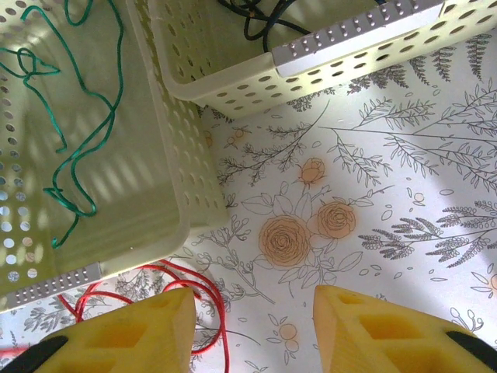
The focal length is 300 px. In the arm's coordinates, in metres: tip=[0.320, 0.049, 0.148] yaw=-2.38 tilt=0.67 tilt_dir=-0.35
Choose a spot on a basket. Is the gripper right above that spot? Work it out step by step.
Basket: at (151, 182)
Going straight down, the gripper lands at: (314, 261)
Error right in the image: about -0.138 m
Error up in the image: about 0.067 m
Image right, in the arm's axes = (cos(yaw), sin(yaw)) = (cos(-2.38), sin(-2.38)) = (-0.724, -0.690)
Image up, in the arm's axes = (-sin(yaw), cos(yaw)) = (0.690, -0.724)
Move = error right * image right + error up * image up = -0.138 * (-0.724, -0.690) + 0.067 * (0.690, -0.724) = (0.146, 0.047) m
New position = tip + move = (0.320, 0.049) + (0.146, 0.047) = (0.466, 0.096) m
Length of the move = sqrt(0.146^2 + 0.047^2) = 0.153 m
Lined up (within 0.02 m)? 0.153 >= 0.02, so no
